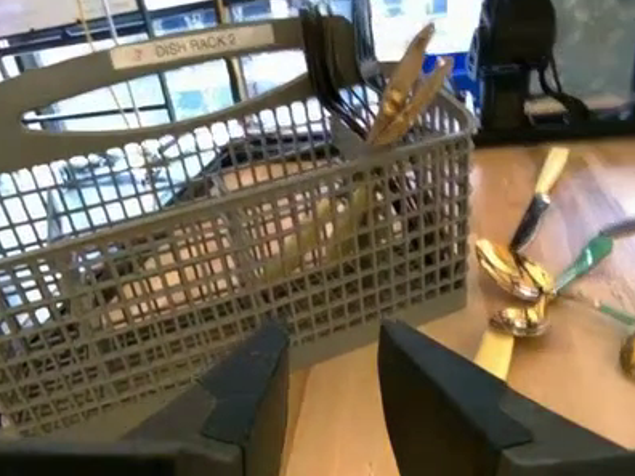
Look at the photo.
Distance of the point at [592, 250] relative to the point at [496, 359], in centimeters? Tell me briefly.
About 16.7 centimeters.
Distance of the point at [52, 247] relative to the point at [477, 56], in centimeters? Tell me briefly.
About 51.9 centimeters.
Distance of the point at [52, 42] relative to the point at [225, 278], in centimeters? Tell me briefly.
About 357.4 centimeters.
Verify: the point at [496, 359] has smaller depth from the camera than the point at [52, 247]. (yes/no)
no
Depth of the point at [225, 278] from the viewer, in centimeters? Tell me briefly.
Estimated at 30.2 centimeters.
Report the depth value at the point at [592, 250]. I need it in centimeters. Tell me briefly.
Roughly 42.1 centimeters.
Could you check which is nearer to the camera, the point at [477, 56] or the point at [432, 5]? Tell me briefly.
The point at [477, 56], I think.
